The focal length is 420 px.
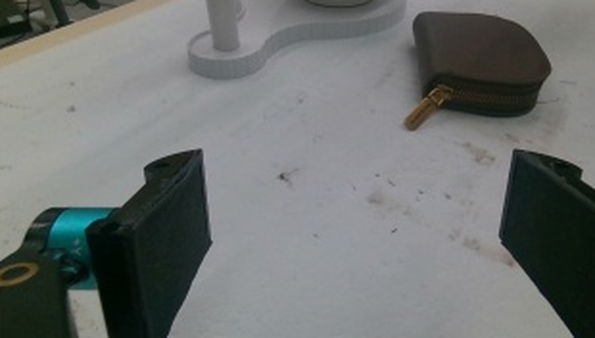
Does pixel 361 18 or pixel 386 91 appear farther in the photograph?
pixel 361 18

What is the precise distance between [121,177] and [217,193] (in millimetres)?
55

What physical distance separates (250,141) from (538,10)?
356mm

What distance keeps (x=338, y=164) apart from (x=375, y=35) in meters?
0.179

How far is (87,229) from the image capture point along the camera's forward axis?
70 millimetres

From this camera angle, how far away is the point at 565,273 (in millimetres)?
81

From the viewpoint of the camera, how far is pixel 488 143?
0.252 meters

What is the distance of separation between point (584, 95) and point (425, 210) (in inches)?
7.22

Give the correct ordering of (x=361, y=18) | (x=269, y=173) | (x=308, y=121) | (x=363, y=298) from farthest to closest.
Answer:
(x=361, y=18), (x=308, y=121), (x=269, y=173), (x=363, y=298)

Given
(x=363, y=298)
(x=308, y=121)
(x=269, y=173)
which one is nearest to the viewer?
(x=363, y=298)

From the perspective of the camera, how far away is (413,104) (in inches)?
11.18

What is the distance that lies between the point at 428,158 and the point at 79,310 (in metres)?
0.190

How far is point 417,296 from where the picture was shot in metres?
0.173

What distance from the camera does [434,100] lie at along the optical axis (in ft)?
0.865

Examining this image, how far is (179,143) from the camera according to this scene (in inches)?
10.02

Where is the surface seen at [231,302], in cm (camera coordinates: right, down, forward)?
(-2.7, 5.5, 17.4)

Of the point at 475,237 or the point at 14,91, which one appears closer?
the point at 475,237

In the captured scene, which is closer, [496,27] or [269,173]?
[269,173]

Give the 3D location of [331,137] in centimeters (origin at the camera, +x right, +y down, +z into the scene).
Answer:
(2.1, -2.0, 25.7)

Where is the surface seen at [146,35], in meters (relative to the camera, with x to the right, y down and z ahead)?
(-0.130, -0.116, 0.368)

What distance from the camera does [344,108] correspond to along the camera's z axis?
28.0 centimetres

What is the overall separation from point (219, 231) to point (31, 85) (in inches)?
8.07

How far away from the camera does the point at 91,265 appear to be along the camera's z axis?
0.077 m
